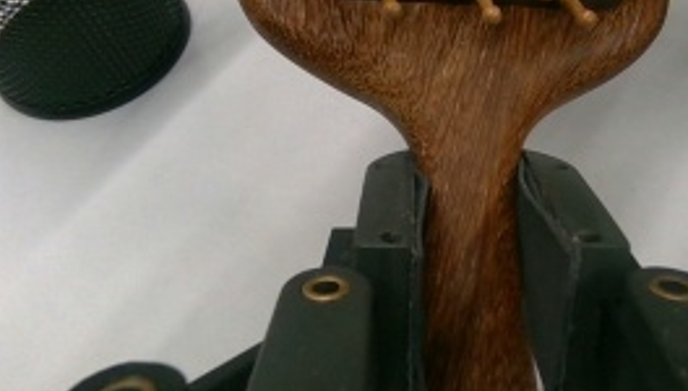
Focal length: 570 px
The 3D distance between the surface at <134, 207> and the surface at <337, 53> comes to 5.6 in.
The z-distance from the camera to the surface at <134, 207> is 8.2 in.
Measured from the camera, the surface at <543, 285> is 3.0 in away.
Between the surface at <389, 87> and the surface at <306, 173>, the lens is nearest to the surface at <389, 87>.
